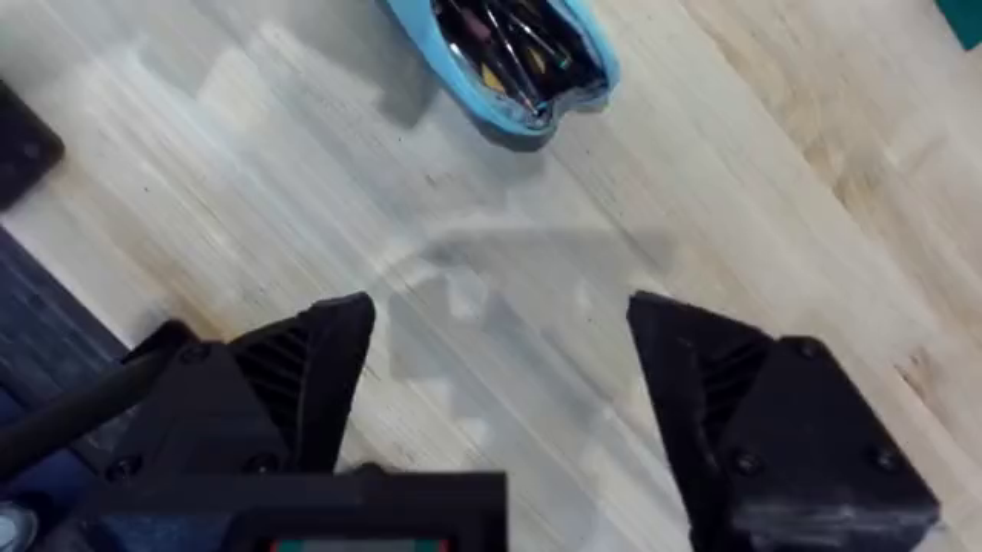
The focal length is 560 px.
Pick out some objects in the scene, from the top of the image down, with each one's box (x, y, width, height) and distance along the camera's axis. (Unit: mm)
blue pencil case: [387, 0, 233, 140]; 350 mm
black smartphone: [0, 81, 64, 129]; 367 mm

